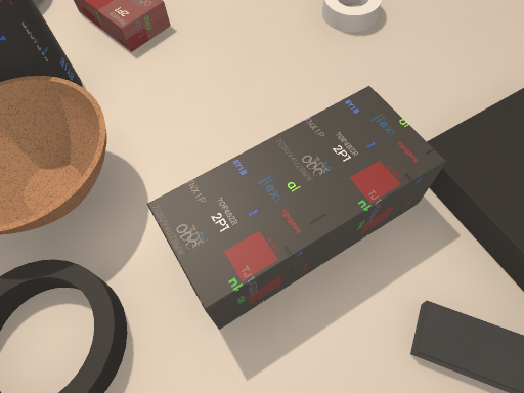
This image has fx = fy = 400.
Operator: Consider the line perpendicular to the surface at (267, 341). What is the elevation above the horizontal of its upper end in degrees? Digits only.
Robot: 90
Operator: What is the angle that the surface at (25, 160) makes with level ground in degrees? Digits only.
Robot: 50
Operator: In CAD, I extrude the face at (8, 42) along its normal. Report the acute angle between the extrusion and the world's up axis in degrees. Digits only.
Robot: 90
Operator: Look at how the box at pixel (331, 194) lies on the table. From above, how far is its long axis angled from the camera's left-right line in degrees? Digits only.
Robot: 32
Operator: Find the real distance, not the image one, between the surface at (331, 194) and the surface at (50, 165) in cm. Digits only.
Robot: 23.3
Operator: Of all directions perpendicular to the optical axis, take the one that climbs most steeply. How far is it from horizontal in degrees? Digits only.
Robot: 28
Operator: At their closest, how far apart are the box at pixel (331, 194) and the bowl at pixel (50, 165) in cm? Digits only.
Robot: 4.4
